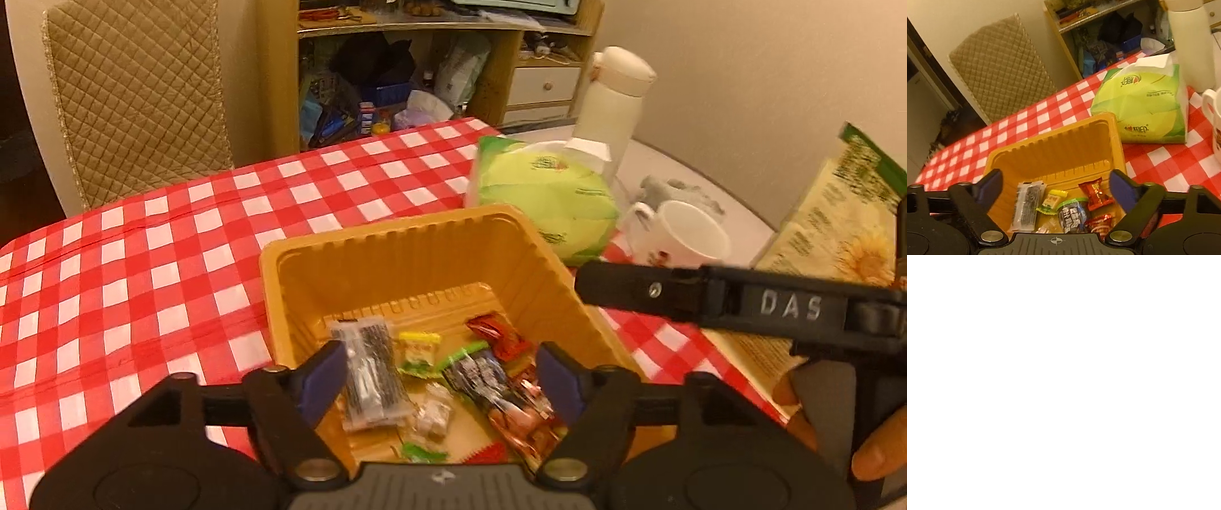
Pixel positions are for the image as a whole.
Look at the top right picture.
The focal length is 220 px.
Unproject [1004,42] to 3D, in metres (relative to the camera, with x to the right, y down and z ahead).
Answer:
(-0.294, -0.418, 0.994)

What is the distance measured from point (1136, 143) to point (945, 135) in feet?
9.064

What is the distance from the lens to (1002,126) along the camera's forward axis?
0.544 meters

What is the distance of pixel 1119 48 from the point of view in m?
1.058

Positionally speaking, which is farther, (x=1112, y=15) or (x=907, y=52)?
(x=907, y=52)

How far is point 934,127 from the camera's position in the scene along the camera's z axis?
255.7 centimetres

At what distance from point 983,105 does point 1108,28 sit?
79.9cm

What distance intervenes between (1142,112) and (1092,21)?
1.041 m

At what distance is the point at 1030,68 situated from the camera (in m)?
1.072

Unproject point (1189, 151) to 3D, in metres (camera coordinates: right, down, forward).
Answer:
(0.172, 0.035, 0.266)

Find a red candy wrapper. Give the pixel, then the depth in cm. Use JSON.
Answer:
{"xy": [1094, 191], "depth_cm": 27.5}

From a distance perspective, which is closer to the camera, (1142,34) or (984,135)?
(984,135)

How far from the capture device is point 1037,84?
1.121 meters

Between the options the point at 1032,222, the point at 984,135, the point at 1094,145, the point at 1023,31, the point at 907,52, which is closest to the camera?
the point at 1032,222

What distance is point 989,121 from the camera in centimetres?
118.2

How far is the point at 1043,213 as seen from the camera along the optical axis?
28.8cm

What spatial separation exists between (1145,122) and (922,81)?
3.170 meters

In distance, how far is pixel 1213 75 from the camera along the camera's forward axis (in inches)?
12.11
